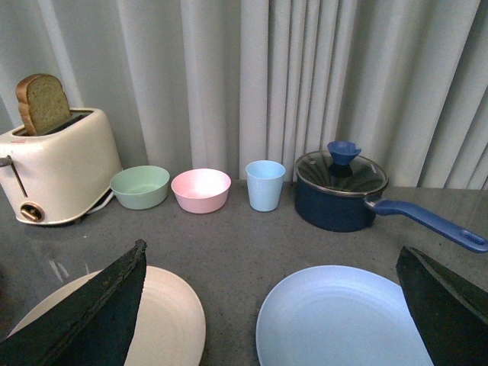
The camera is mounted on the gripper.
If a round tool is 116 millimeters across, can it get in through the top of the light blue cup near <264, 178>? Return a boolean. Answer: false
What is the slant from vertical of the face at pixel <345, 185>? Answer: 88°
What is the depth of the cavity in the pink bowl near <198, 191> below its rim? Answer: 39 millimeters
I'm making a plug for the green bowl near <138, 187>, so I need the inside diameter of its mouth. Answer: 107 millimeters
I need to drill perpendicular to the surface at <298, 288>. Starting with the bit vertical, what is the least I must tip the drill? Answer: 30°
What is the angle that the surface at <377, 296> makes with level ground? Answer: 25°
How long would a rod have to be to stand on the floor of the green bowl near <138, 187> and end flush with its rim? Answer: 35 millimeters
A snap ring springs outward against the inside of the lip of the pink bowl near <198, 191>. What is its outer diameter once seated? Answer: 104 millimeters
